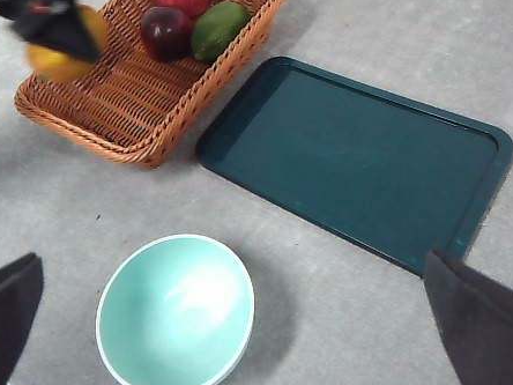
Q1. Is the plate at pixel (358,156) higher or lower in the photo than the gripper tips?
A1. higher

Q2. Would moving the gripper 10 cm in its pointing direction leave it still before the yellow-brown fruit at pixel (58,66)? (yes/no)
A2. yes

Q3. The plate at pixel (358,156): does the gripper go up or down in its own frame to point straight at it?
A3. down

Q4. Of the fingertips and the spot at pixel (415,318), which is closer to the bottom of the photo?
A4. the spot at pixel (415,318)

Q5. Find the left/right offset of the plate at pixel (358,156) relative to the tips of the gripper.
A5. 11.8 cm to the right

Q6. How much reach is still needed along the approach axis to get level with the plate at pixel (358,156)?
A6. about 34.8 cm

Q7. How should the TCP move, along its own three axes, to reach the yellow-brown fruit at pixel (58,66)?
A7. 15.5 cm to the left, 3.2 cm down, 35.2 cm forward

